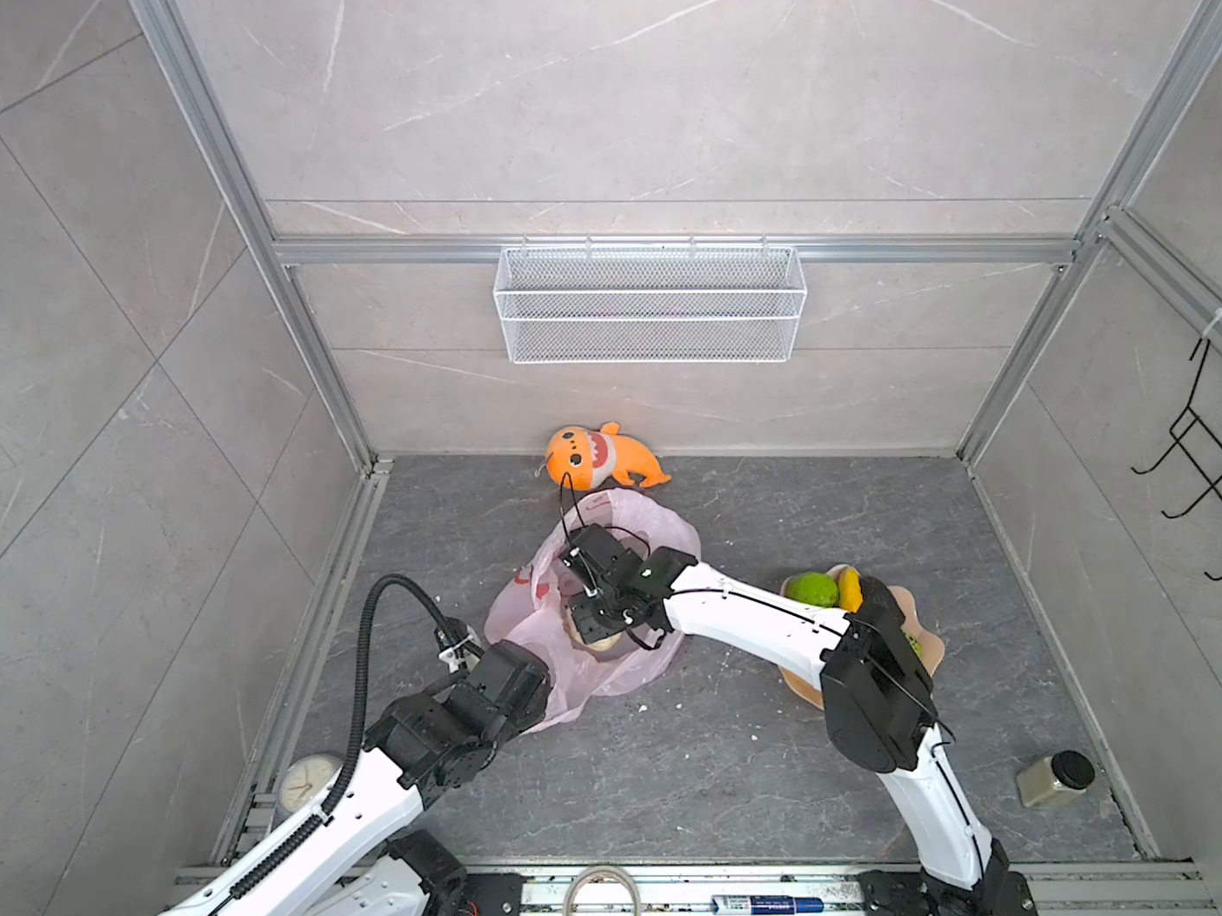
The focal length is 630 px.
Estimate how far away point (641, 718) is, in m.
0.903
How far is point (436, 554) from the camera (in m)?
1.086
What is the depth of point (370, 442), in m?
1.250
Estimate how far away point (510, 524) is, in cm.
112.8
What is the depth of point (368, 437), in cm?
124.0
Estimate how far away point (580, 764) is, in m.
0.864
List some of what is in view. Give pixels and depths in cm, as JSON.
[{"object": "roll of clear tape", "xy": [600, 869], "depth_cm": 76.4}]
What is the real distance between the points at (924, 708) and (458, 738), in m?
0.411
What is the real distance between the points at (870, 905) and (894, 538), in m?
0.580
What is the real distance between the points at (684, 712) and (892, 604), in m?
0.347
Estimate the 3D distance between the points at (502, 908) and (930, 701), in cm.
54.2
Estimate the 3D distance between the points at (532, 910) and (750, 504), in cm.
71.6
